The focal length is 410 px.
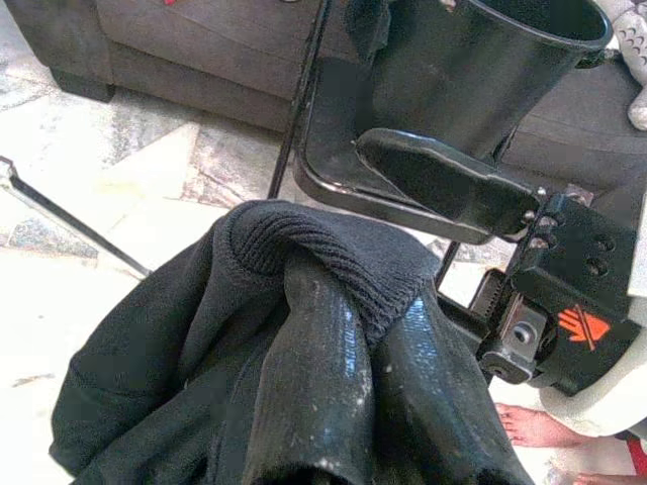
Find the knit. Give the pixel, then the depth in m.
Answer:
(304, 254), 0.082 m

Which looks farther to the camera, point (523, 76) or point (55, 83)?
point (55, 83)

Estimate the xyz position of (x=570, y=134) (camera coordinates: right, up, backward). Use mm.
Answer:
(583, 258, -948)

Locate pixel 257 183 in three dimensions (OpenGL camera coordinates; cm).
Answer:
(-17.0, 15.6, -104.3)

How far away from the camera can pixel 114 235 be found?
86.5 centimetres

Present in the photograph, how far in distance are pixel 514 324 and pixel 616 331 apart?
2.7cm

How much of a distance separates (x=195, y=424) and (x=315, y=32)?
688mm

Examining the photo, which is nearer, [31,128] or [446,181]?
[446,181]

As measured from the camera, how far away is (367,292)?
6.7 cm

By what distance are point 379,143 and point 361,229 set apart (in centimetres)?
8.4

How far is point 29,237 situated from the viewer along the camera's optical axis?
2.661 feet

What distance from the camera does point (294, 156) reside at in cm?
65.1

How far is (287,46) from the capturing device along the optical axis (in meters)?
0.834

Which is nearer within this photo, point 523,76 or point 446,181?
point 446,181

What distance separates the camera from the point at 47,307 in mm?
757

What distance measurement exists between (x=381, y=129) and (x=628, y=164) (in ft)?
3.728

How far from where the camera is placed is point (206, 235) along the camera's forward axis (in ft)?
0.367

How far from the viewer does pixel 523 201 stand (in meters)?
0.154
